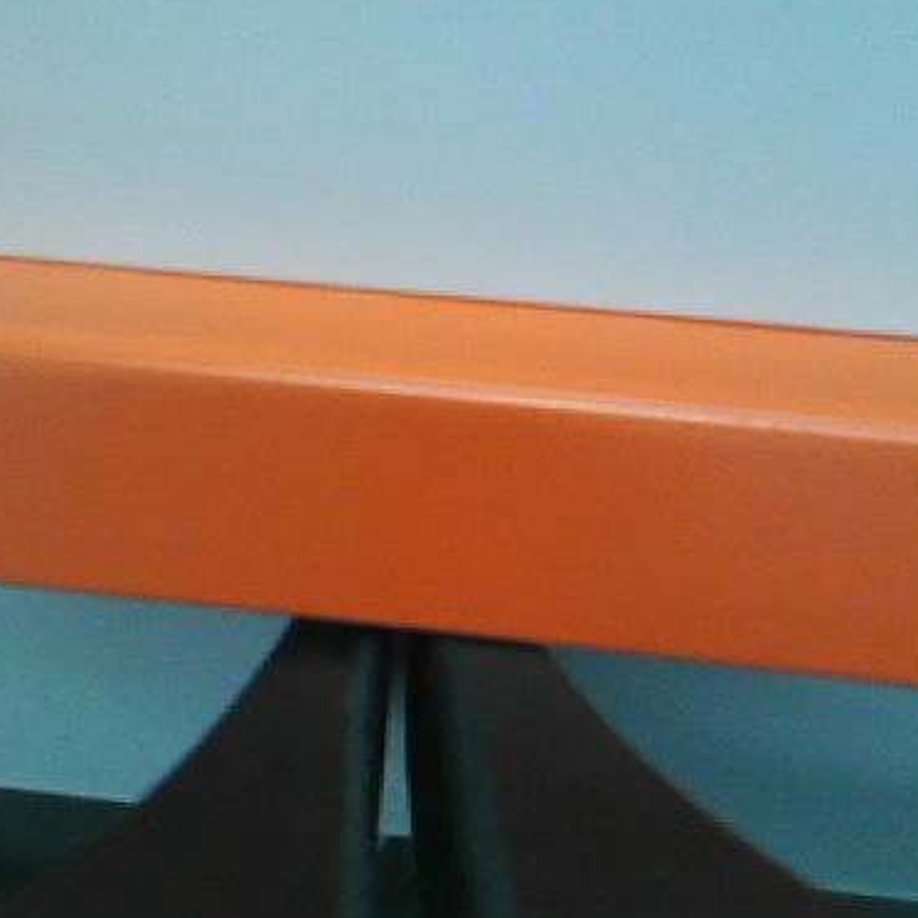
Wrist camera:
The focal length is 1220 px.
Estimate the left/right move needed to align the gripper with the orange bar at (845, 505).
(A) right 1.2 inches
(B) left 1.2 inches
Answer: A
